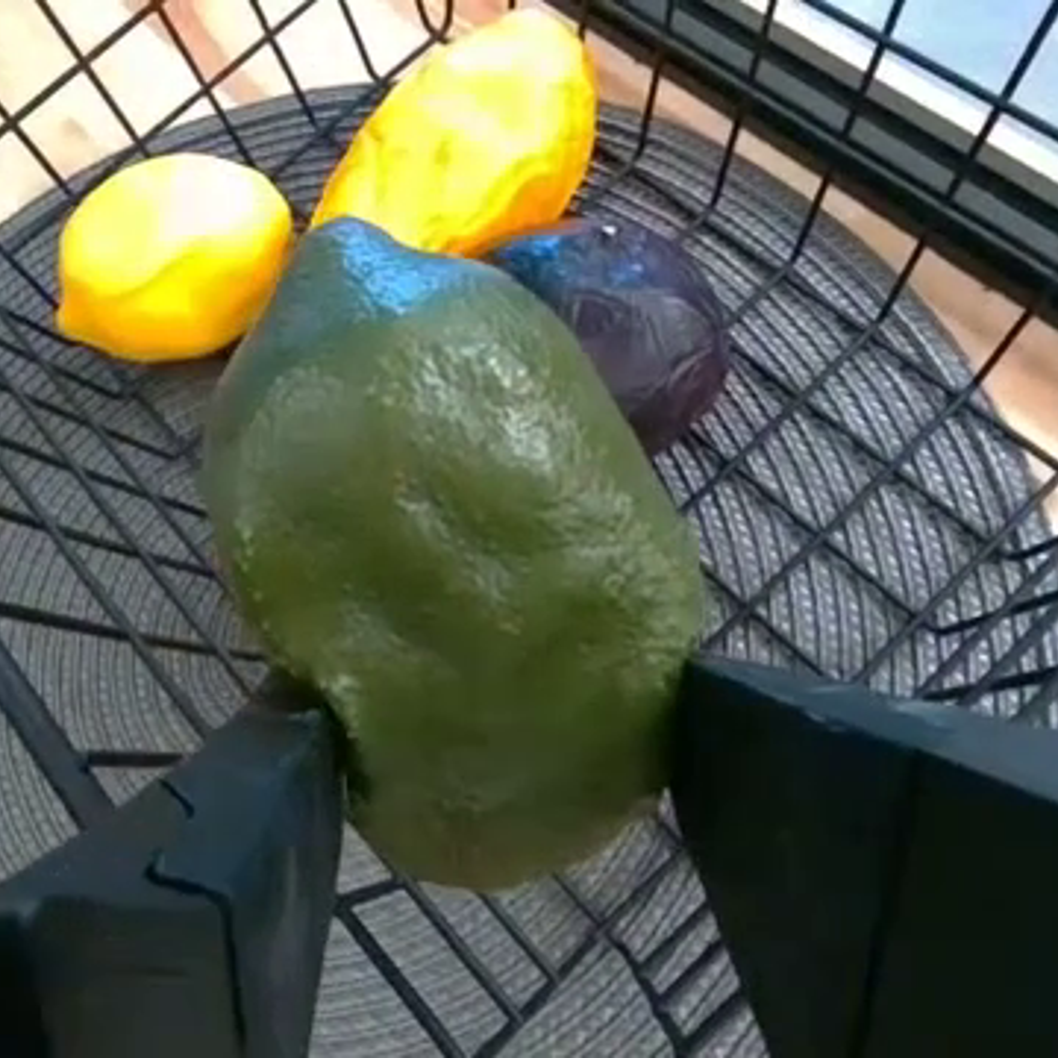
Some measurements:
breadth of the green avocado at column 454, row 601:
4.4 centimeters
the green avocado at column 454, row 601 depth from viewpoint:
9.1 centimeters
